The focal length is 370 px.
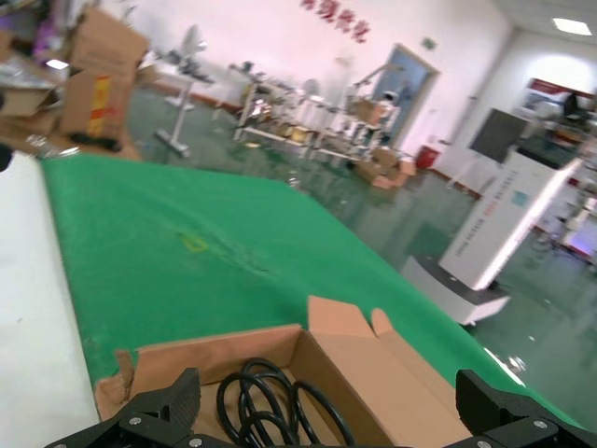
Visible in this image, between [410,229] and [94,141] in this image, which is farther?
[410,229]

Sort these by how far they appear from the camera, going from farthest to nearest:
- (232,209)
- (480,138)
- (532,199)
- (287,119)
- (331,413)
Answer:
1. (480,138)
2. (287,119)
3. (532,199)
4. (232,209)
5. (331,413)

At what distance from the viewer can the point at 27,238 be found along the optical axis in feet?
1.40

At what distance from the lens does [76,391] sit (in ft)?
0.97

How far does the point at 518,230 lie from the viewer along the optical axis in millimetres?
2090

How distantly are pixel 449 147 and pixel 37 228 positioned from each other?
7.14m

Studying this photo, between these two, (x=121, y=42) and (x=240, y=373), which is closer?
(x=240, y=373)

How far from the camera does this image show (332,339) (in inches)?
16.61

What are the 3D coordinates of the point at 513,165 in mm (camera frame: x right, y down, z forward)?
(1234, -351, 2101)

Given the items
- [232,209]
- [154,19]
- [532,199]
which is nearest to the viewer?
[232,209]

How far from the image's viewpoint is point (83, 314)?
36.0 cm

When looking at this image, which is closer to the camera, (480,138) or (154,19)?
(154,19)

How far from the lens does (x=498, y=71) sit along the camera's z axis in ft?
20.48

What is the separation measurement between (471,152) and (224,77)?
14.665 feet

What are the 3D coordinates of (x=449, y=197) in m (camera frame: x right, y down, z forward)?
(2.413, -0.468, 5.919)

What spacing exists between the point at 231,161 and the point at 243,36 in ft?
5.73

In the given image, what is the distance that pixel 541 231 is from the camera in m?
5.34

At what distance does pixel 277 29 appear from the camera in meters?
4.48

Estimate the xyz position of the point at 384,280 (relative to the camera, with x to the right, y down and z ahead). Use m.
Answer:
(0.162, 0.104, 0.704)

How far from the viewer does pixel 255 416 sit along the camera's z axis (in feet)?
0.97

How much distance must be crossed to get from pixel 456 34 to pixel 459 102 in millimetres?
1186

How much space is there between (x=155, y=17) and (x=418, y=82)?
408.9 cm

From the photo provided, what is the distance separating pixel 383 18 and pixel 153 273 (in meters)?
5.66
